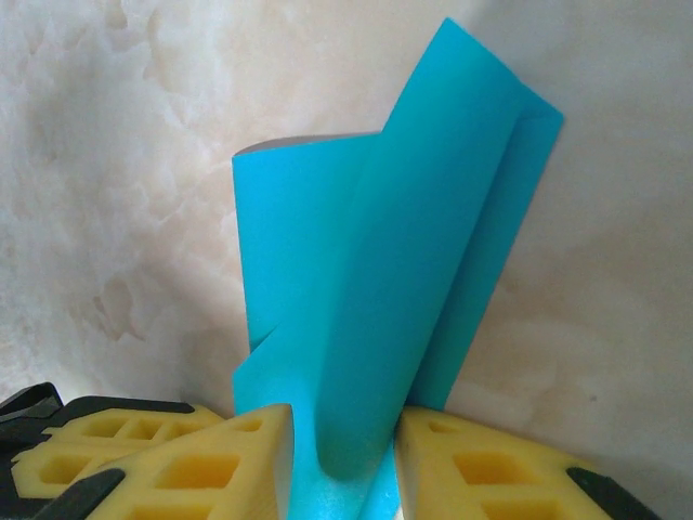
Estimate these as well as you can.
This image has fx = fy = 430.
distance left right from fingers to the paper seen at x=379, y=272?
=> 0.5cm to the right.
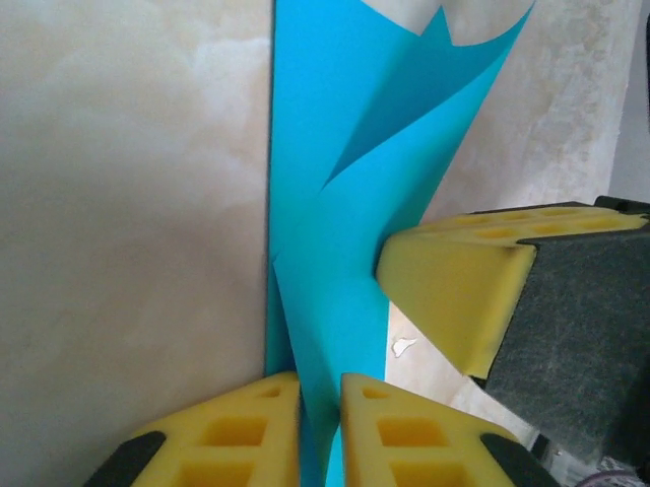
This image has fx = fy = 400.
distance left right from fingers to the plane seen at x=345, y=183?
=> 0.6cm to the right.
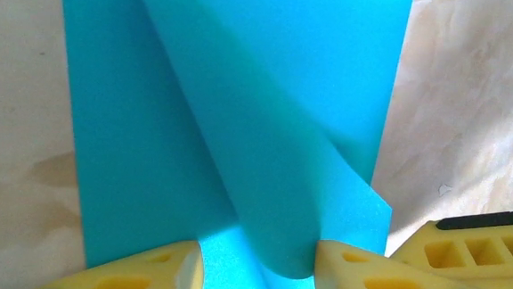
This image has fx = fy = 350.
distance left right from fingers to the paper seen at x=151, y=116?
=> 2.2cm to the left.
